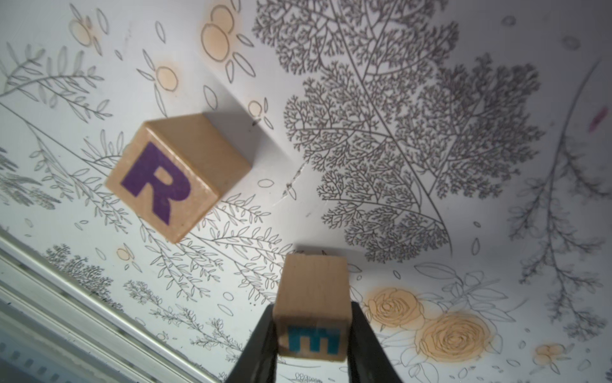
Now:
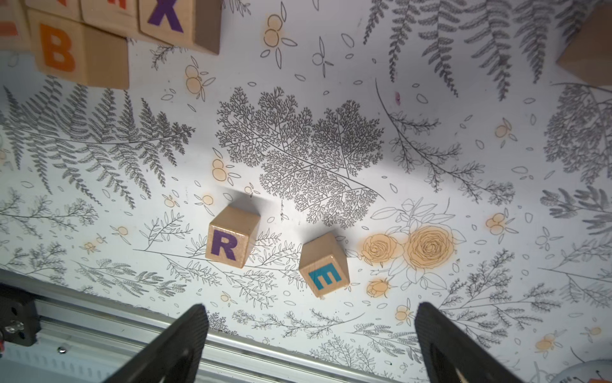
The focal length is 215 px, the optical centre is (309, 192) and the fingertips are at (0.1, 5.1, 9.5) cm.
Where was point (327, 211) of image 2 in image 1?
[362, 223]
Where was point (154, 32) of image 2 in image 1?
out of view
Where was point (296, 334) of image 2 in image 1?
[213, 348]
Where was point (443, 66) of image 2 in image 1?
out of view
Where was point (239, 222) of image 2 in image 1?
[210, 160]
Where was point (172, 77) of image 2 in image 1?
out of view
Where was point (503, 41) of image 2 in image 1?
out of view
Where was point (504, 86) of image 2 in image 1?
out of view
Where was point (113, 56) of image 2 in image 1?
out of view
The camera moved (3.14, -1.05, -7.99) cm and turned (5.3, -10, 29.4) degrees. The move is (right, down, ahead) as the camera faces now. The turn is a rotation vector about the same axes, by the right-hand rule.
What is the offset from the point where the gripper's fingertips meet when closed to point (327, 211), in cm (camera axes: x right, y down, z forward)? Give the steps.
Match in image 1: (362, 223)
Lens distortion: small
Corrected for the turn = (362, 223) rotated by (-5.3, 10, -29.4) degrees = (418, 203)
Disparity in x = 418 - 327 = 91 px
Pixels from centre = 418 - 309 = 109 px
Depth = (focal length * move right - pixels from centre * move ahead) / disparity = (215 * 3.14 - 109 * (-7.99)) / 91 = (675.1 - (-870.91)) / 91 = 1546.01 / 91 = 17.0 cm
Right of the camera = (x - centre x) * depth / focal length = (327 - 309) * 17.0 / 215 = 1.4 cm
Down from the camera = (y - centre y) * depth / focal length = (211 - 192) * 17.0 / 215 = 1.5 cm
Offset = (right, down, depth) - fingertips = (1.4, 1.5, 17.0) - (0.1, 5.1, 9.5) = (1.3, -3.6, 7.5) cm
Would closing now pinch that exact spot? no
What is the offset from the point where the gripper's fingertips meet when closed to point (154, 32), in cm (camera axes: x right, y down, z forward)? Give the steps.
Match in image 1: out of view, so can't triangulate
Estimated depth ≈ 11.5 cm
Right of the camera ≈ -8.3 cm
Down from the camera ≈ -8.0 cm
Offset = (right, down, depth) - fingertips = (-8.3, -8.0, 11.5) - (0.1, 5.1, 9.5) = (-8.4, -13.1, 2.0) cm
Would closing now pinch that exact spot? no
